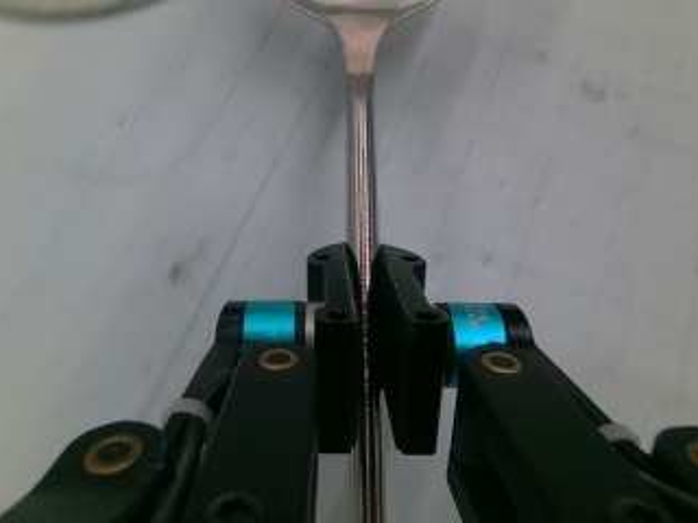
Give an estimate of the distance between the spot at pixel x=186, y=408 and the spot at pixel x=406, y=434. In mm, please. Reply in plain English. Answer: The segment joining the spot at pixel x=186, y=408 and the spot at pixel x=406, y=434 has a length of 37 millimeters.
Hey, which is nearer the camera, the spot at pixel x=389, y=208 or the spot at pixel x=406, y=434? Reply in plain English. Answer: Weighing the spot at pixel x=389, y=208 against the spot at pixel x=406, y=434 for camera distance, the nearer is the spot at pixel x=406, y=434.
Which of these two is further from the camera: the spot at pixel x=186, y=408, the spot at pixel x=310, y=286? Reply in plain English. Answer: From the camera's viewpoint, the farther of the spot at pixel x=186, y=408 and the spot at pixel x=310, y=286 is the spot at pixel x=310, y=286.
